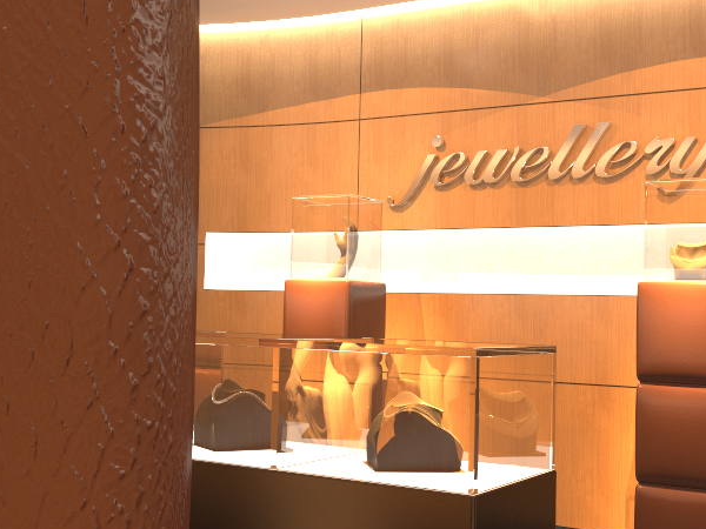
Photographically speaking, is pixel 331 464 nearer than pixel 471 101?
Yes

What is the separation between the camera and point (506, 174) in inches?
253

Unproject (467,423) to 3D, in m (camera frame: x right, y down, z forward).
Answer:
(0.29, 0.41, 2.69)

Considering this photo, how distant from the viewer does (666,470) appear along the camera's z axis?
5.06m

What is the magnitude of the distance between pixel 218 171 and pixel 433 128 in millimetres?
1609

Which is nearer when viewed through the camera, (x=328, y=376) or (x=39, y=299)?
(x=39, y=299)

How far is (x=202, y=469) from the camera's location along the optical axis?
10.2 feet

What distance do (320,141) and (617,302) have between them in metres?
2.28

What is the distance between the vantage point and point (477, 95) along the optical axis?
6544mm

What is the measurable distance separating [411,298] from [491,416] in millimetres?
3934

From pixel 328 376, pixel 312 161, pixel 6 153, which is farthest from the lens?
pixel 312 161

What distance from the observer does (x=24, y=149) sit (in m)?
0.25

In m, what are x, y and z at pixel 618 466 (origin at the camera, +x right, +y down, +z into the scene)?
(1.49, 1.14, 5.99)

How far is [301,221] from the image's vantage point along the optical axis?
20.4ft

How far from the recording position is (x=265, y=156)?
285 inches

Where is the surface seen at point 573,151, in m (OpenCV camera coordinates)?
(1.29, -0.67, 6.21)

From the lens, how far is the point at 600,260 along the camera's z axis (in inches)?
240

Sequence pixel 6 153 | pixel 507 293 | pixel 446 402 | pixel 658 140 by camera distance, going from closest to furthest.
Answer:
1. pixel 6 153
2. pixel 446 402
3. pixel 658 140
4. pixel 507 293

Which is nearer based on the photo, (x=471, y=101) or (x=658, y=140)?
(x=658, y=140)

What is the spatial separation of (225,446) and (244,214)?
14.1ft

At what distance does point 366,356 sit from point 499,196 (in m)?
3.74

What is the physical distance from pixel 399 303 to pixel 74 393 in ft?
21.3

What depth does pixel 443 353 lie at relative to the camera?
2736mm
